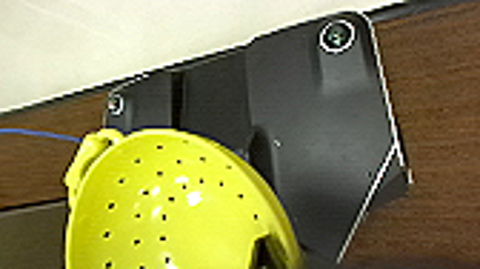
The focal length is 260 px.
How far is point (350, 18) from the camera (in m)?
0.43
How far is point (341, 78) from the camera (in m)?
0.42
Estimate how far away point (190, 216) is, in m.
0.16
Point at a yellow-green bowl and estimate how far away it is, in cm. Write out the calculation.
Location: (161, 210)
Edge pixels: (70, 198), (275, 198)
Apparent size = 275 - 70 = 205 px
Real size: about 11.9 cm
Depth = focal length * real size / apparent size = 260 * 11.9 / 205 = 15.1 cm
